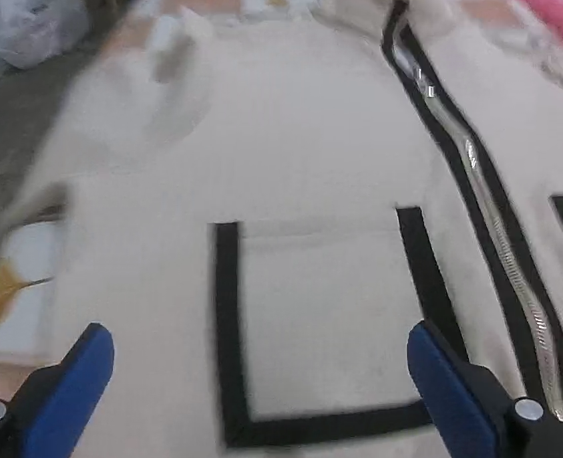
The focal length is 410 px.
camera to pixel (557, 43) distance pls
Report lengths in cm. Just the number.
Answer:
42.6
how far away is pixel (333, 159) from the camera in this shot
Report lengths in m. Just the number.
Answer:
0.259
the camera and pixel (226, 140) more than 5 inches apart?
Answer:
Yep.
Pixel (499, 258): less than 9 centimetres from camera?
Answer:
Nope.
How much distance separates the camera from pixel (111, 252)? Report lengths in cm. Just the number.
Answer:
21.1
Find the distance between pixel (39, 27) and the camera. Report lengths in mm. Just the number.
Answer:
1222
